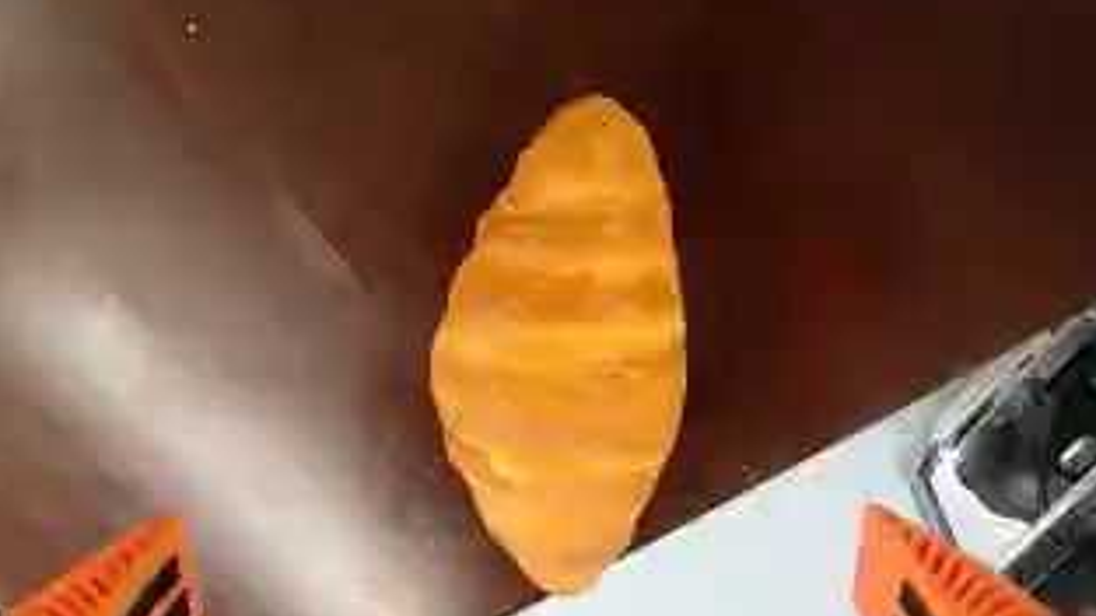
How wide is the oval orange bready croissant from the gripper's point of view?
6 cm, roughly.
Looking at this photo, what's the depth of the oval orange bready croissant?
It's roughly 20 cm from the lens.
